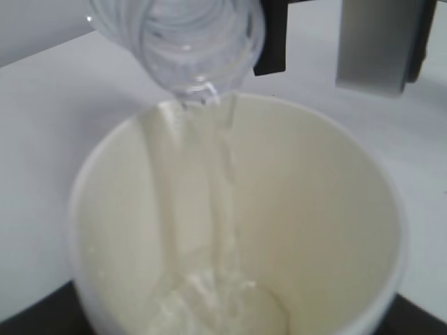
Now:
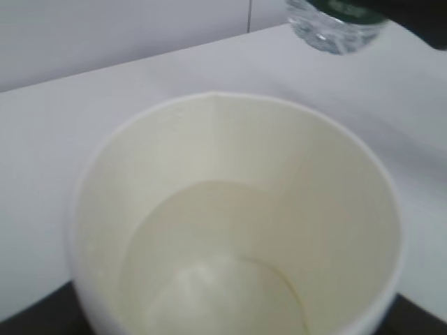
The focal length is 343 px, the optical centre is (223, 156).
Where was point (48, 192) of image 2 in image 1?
out of view
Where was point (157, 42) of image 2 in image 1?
[12, 46]
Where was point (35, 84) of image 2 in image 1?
out of view
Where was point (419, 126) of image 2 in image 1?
[292, 85]
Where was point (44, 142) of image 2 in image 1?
out of view
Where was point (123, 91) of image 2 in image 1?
out of view
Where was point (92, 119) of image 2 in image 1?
out of view
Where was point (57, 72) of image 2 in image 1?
out of view
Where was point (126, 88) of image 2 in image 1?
out of view
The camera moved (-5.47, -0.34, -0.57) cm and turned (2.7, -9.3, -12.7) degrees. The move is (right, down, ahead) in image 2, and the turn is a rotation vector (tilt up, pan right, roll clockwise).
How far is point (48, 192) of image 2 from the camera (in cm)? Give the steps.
Match in image 1: out of view, so can't triangulate
Depth ≈ 24.5 cm
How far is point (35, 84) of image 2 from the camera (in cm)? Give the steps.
Match in image 1: out of view, so can't triangulate
Depth ≈ 35.8 cm
